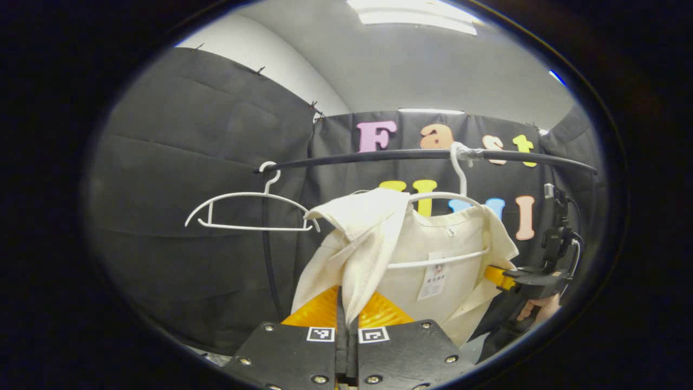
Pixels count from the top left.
* **closest between the spot at pixel 308,162 and the black rail seen at 379,156:** The black rail seen at 379,156
* **farthest of the spot at pixel 290,175 and the spot at pixel 442,247:** The spot at pixel 290,175
* **range the shirt seen at 427,255 to the black rail seen at 379,156:** 20.9 centimetres
* **the spot at pixel 359,170 vs the shirt seen at 427,255 nearer camera:** The shirt seen at 427,255
* **nearer of the spot at pixel 278,134 and the spot at pixel 340,132:** The spot at pixel 278,134
* **the spot at pixel 273,141 distance from viewpoint:** 96.9 centimetres
